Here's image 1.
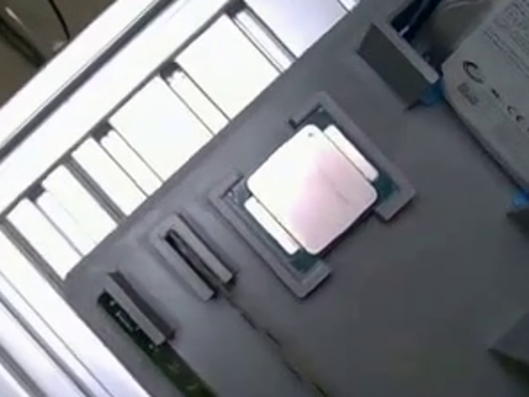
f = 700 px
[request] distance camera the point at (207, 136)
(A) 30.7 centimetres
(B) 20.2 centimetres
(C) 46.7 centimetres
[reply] (A)
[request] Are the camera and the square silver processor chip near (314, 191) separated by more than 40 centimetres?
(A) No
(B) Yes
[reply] (A)
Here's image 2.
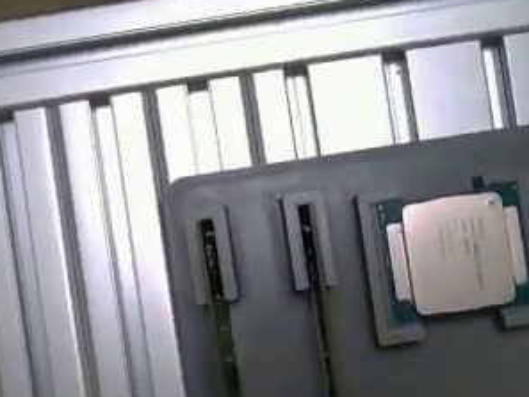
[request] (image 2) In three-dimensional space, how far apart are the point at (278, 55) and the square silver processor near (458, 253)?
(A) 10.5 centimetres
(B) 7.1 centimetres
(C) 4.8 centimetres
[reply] (A)
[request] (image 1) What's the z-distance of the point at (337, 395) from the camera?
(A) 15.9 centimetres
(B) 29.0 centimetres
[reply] (B)
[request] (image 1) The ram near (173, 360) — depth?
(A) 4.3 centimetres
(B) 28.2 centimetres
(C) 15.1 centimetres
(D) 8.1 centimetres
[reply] (B)
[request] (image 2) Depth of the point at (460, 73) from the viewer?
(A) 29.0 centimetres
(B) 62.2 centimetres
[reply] (A)
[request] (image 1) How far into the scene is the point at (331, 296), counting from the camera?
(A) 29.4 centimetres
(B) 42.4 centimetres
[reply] (A)
